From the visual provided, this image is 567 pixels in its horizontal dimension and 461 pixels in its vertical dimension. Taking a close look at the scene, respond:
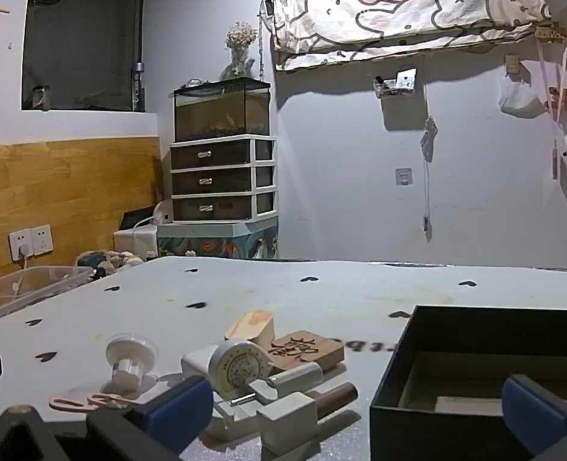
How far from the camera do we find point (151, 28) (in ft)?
5.770

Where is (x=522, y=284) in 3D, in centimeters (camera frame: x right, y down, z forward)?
(35.0, 7.7, 59.4)

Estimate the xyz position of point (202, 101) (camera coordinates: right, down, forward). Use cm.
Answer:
(-29.1, -44.8, 151.0)

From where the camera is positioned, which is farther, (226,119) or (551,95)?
(226,119)

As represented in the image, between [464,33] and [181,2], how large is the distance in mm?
1138

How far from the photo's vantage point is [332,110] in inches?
58.71

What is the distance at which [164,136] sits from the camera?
1795 mm

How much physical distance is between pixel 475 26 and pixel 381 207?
0.674 metres

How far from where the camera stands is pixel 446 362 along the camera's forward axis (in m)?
0.338

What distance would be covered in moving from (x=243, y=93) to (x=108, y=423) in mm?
1438

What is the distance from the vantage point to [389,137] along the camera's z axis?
56.00 inches

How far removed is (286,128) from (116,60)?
0.785m

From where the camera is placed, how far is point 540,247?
1.246 meters

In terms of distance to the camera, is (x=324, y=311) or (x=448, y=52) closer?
(x=324, y=311)

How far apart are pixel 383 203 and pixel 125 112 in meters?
1.046

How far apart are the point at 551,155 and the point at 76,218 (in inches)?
61.08

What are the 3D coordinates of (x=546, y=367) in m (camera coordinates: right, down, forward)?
(0.206, 0.108, 0.301)

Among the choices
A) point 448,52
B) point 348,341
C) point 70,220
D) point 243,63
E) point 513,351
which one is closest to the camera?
point 513,351

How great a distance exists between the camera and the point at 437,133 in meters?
1.351

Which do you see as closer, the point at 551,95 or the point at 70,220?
the point at 551,95

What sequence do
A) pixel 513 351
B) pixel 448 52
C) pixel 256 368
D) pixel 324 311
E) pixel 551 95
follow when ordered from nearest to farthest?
pixel 513 351 < pixel 256 368 < pixel 324 311 < pixel 551 95 < pixel 448 52

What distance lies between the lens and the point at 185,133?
5.053 feet
